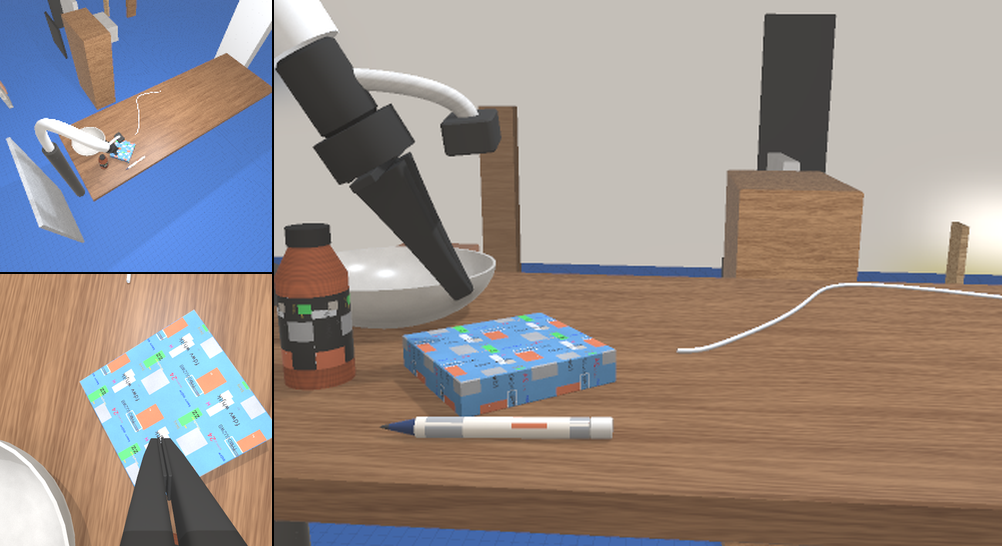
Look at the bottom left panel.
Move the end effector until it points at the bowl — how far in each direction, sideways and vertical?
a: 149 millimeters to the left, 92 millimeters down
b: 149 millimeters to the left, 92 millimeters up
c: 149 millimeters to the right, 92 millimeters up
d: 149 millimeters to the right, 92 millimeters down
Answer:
a: 149 millimeters to the left, 92 millimeters down
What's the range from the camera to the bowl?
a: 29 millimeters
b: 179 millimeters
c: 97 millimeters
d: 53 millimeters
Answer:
b: 179 millimeters
